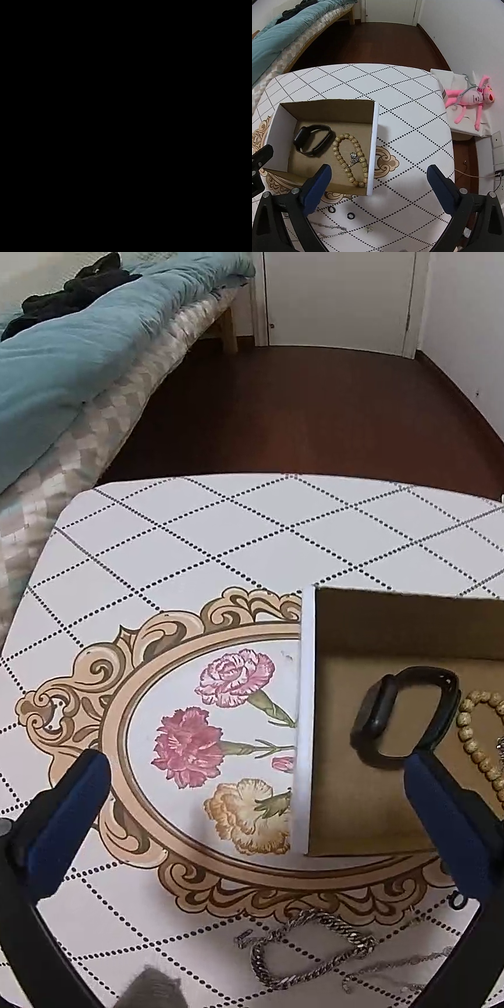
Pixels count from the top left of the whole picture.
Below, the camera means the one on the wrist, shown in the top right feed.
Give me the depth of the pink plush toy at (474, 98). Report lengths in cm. ~47.4cm
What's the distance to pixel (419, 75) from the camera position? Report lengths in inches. ~10.9in
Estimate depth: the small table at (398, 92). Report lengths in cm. ~24.9cm
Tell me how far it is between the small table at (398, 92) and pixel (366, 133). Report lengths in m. ~0.115m
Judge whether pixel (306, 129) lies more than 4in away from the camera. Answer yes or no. yes
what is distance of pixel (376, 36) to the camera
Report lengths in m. ~1.166m
